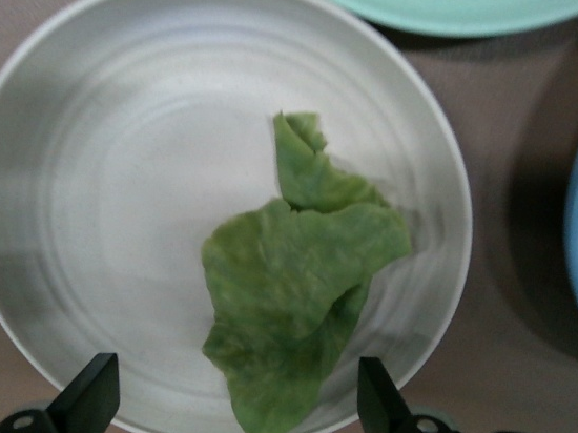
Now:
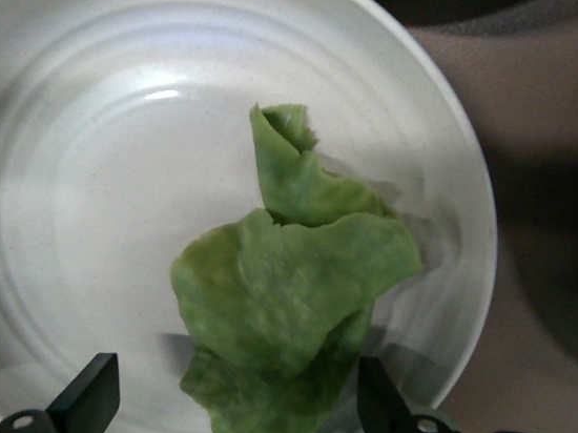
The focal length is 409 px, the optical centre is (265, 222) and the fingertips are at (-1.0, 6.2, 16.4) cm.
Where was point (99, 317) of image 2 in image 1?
[132, 290]
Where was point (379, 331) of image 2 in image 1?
[374, 305]
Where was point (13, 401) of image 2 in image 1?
[56, 360]
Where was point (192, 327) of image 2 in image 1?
[218, 297]
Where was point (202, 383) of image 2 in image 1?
[221, 347]
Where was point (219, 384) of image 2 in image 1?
[237, 348]
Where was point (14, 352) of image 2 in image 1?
[56, 318]
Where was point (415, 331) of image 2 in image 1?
[404, 305]
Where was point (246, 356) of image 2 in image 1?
[263, 322]
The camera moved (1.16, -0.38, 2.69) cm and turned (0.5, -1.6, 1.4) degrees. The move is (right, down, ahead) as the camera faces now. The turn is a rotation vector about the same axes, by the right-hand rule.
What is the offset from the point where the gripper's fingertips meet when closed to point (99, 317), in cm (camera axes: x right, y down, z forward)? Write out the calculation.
Match in image 1: (132, 290)
Lens distortion: small
Corrected for the turn = (132, 290) rotated by (-0.5, 1.6, -1.4) degrees = (146, 296)
Shift in x = 146 − 99 = 47 px
Pixels from centre = 146 − 265 = -119 px
Depth = (focal length × move right − pixels from centre × move ahead) ÷ shift = (409 × 1.16 − (-119) × 2.69) ÷ 47 = (474.44 − (-320.11)) ÷ 47 = 794.55 ÷ 47 = 16.9 cm
Right of the camera = (x − centre x) × depth ÷ focal length = (99 − 265) × 16.9 ÷ 409 = -6.9 cm
Down from the camera = (y − centre y) × depth ÷ focal length = (317 − 222) × 16.9 ÷ 409 = 3.9 cm
From the fingertips = (right, down, depth) − fingertips = (-6.9, 3.9, 16.9) − (-1.0, 6.2, 16.4) = (-5.9, -2.3, 0.5) cm
Between the fingers? no
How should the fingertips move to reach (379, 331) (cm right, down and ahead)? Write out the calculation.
Match in image 1: (374, 305)
Lens distortion: small
Corrected for the turn = (374, 305) rotated by (-0.5, 1.6, -1.4) degrees = (389, 307)
Shift in y = 307 − 331 = -24 px
Pixels from centre = 307 − 222 = 85 px
Depth = (focal length × move down − pixels from centre × move ahead) ÷ shift = (409 × (-0.38) − 85 × 2.69) ÷ (-24) = (-155.42 − 228.65) ÷ (-24) = -384.07 ÷ (-24) = 16.0 cm
Right of the camera = (x − centre x) × depth ÷ focal length = (379 − 265) × 16.0 ÷ 409 = 4.5 cm
Down from the camera = (y − centre y) × depth ÷ focal length = (331 − 222) × 16.0 ÷ 409 = 4.3 cm
From the fingertips = (right, down, depth) − fingertips = (4.5, 4.3, 16.0) − (-1.0, 6.2, 16.4) = (5.5, -1.9, -0.4) cm
Between the fingers? no
